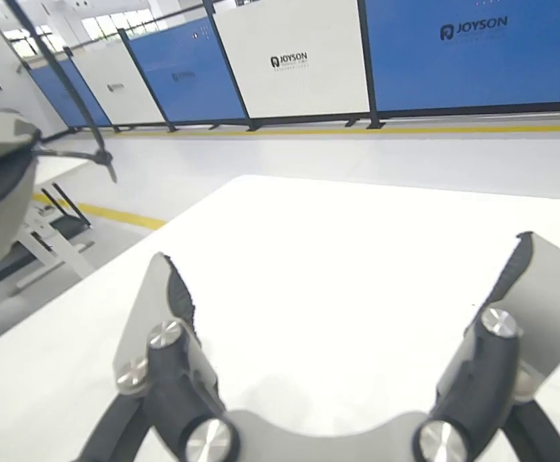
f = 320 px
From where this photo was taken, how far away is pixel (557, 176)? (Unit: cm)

approximately 128.5 cm

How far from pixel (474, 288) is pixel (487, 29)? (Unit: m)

approximately 2.132 m

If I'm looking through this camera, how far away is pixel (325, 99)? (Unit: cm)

approximately 253.7 cm

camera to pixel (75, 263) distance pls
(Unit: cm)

approximately 141.7 cm

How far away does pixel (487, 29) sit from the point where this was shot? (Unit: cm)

approximately 164.6 cm

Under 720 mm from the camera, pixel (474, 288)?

yep

